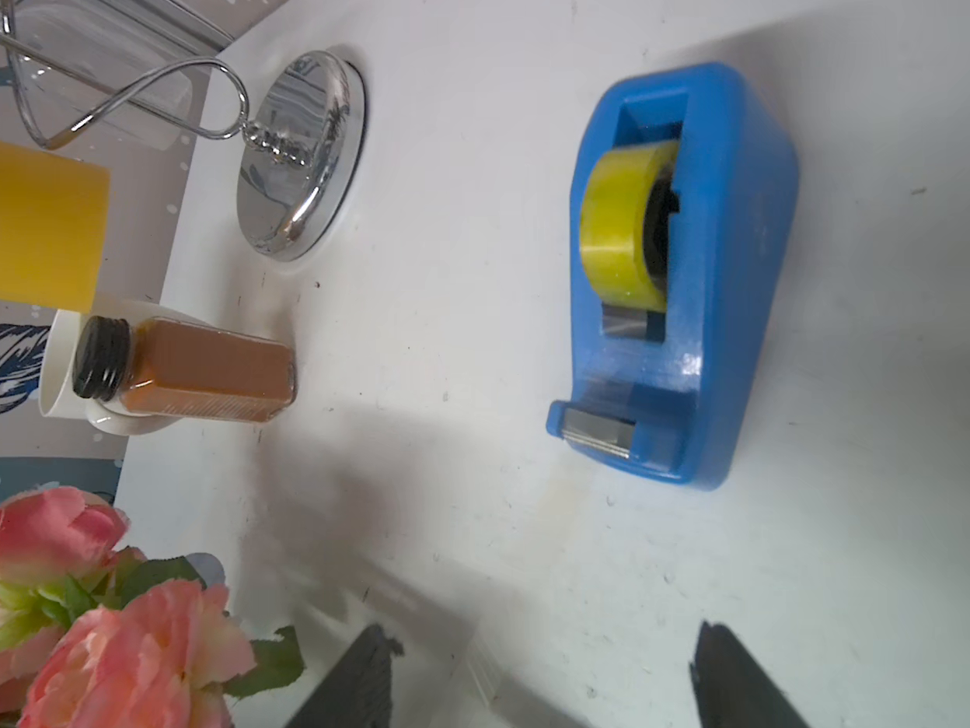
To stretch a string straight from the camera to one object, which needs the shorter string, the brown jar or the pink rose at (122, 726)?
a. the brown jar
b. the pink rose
b.
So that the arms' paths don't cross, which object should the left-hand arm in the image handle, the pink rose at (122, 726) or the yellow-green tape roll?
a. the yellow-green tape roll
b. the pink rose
b.
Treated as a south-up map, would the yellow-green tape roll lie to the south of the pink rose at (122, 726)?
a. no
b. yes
b.
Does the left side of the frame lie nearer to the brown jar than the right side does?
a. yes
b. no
a.
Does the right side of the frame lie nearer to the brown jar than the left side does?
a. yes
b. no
b.
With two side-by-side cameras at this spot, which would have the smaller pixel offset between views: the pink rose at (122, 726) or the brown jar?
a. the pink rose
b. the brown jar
b.
